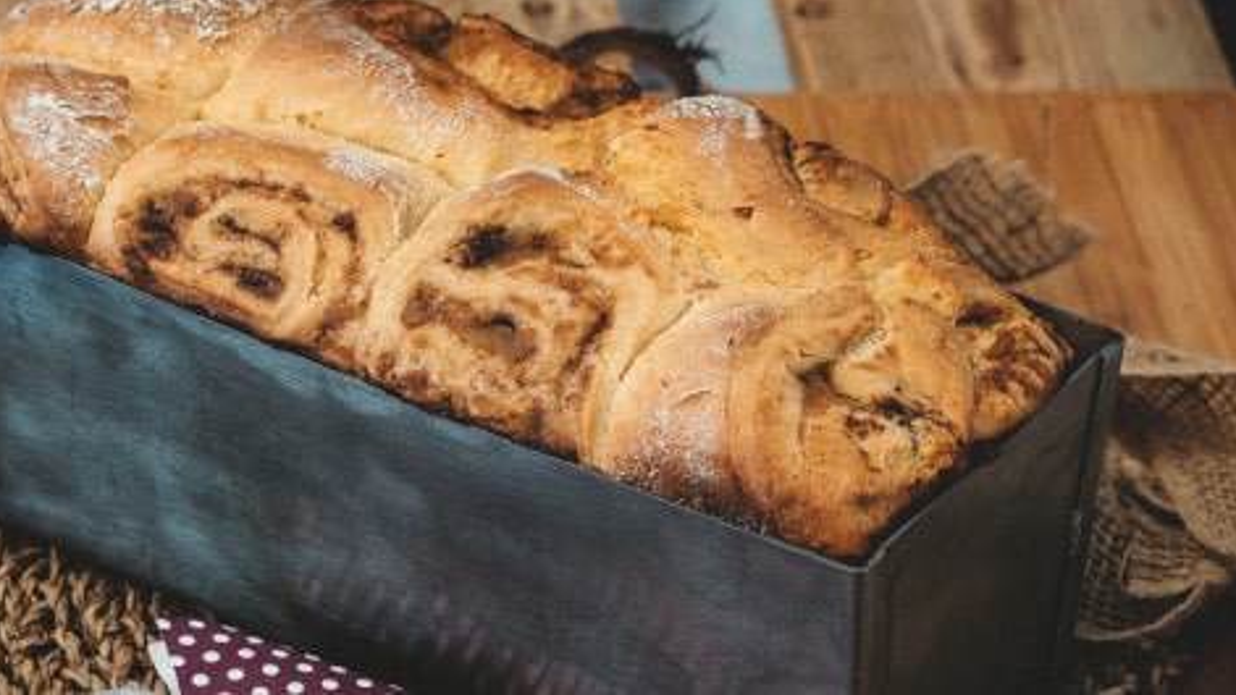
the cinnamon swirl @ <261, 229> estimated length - 7.3 cm.
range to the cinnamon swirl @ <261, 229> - 93.0 cm.
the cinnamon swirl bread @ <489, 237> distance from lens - 91.5 cm.
